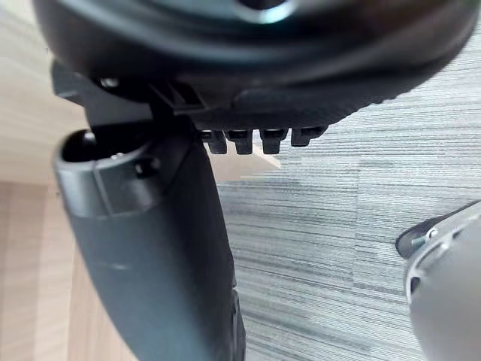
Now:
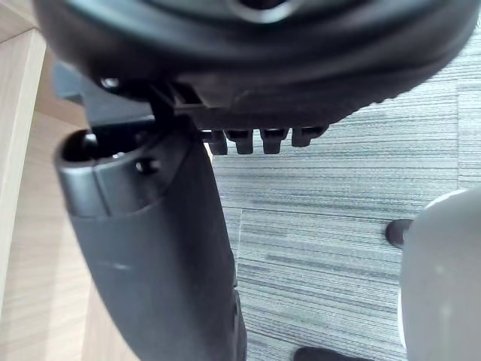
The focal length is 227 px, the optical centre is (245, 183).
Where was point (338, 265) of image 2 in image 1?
[260, 313]
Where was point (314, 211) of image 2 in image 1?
[243, 264]
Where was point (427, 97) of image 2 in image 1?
[332, 171]
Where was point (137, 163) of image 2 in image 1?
on the gripper
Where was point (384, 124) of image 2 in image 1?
[298, 192]
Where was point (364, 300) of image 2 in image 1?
[279, 345]
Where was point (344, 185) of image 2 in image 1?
[266, 243]
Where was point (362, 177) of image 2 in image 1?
[280, 238]
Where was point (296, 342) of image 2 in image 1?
out of view
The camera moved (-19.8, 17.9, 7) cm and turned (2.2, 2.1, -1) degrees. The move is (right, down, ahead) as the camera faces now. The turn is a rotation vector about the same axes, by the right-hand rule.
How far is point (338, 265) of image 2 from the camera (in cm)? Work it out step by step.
Match in image 1: (260, 313)
Lens distortion: small
Without the rotation = (260, 313) rotated by (-2.2, -2.1, 1) degrees = (250, 325)
Shift in x = 250 - 338 = -88 px
Pixels from centre = 250 - 245 = 5 px
Depth = (focal length * move right - pixels from centre * move ahead) / shift = (227 * (-19.8) - 5 * 7) / (-88) = (-4494.6 - 35) / (-88) = -4529.6 / (-88) = 51.5 cm
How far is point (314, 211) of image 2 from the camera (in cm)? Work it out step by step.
Match in image 1: (243, 264)
Lens distortion: small
Without the rotation = (243, 264) rotated by (-2.2, -2.1, 1) degrees = (233, 274)
Shift in x = 233 - 314 = -81 px
Pixels from centre = 233 - 245 = -12 px
Depth = (focal length * move right - pixels from centre * move ahead) / shift = (227 * (-19.8) - (-12) * 7) / (-81) = (-4494.6 - (-84)) / (-81) = -4410.6 / (-81) = 54.5 cm
